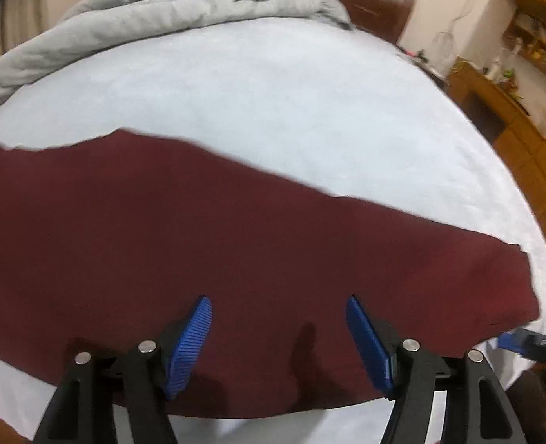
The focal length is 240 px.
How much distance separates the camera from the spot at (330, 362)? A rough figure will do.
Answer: I'd say 5 inches.
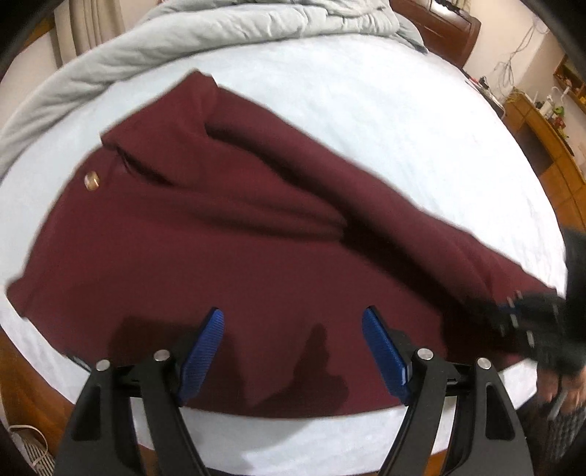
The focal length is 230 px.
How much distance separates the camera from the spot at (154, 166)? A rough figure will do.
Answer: I'd say 7 inches.
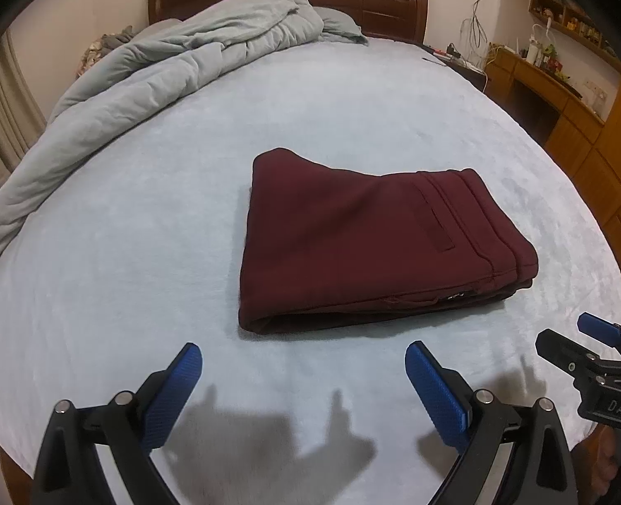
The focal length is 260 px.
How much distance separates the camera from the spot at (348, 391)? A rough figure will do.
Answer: I'd say 7 inches.
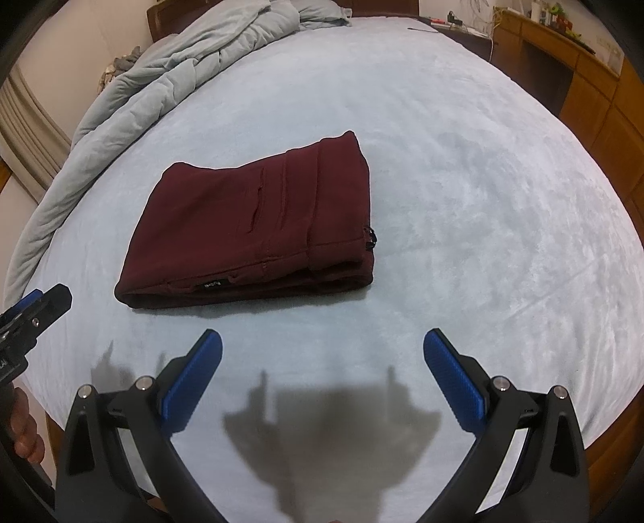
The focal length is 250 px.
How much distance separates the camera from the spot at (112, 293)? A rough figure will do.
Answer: I'd say 10 inches.
